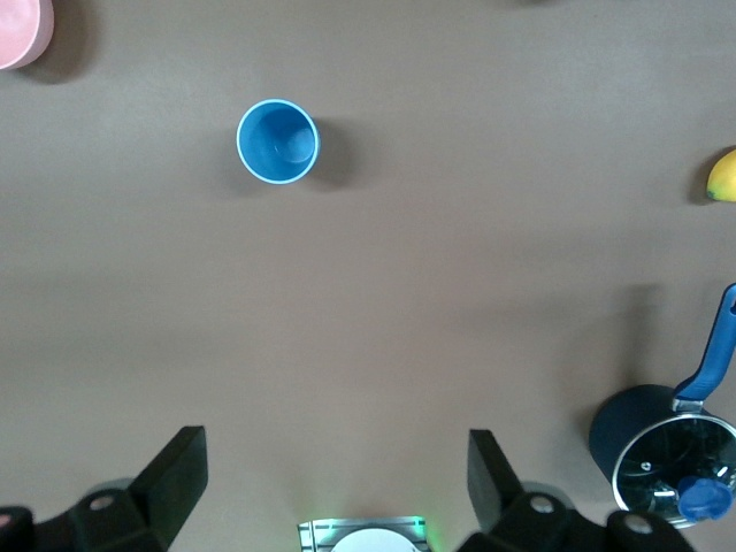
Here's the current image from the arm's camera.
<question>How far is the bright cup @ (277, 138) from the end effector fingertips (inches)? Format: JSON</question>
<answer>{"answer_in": 17.2}</answer>
